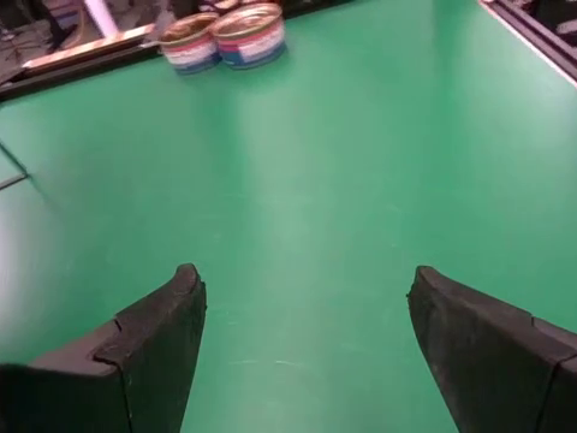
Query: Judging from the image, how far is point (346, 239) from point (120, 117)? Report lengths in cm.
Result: It's about 35.3 centimeters.
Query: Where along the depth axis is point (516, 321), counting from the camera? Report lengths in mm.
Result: It's 73 millimeters away.
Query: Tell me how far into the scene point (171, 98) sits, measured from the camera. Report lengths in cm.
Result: About 47.4 centimeters from the camera.
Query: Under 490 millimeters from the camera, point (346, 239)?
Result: Yes.
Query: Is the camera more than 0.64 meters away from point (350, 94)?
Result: No.
